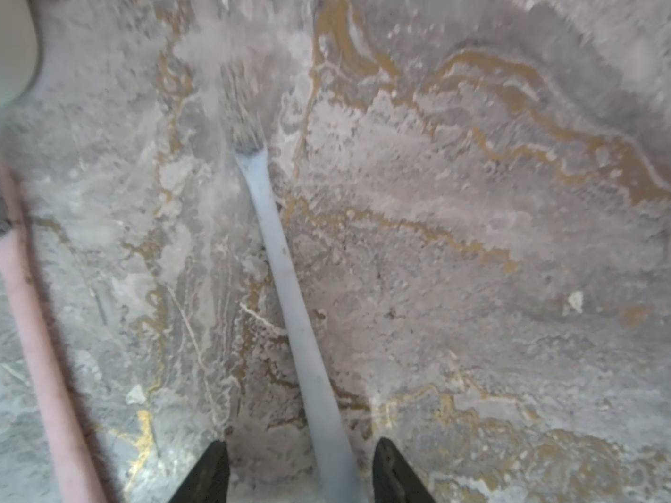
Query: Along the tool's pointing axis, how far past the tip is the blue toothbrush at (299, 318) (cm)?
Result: Along the tool axis, the blue toothbrush at (299, 318) sits beyond the tool tip by 2.1 cm.
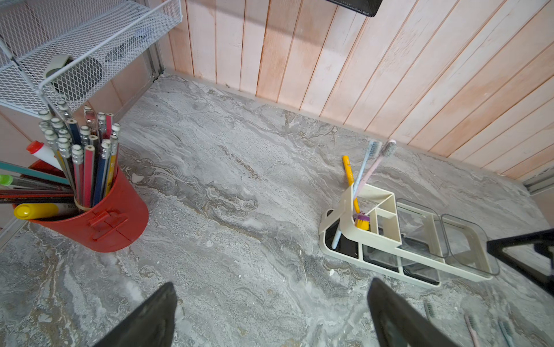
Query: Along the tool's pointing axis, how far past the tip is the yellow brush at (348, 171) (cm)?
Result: Along the tool axis, the yellow brush at (348, 171) sits beyond the tool tip by 33.7 cm.
